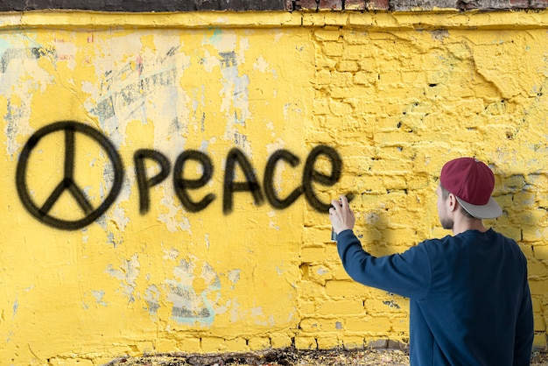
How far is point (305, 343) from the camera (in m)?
3.459
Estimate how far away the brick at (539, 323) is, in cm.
347.7
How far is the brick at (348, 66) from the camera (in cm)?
327.7
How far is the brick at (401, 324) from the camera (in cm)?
347.5
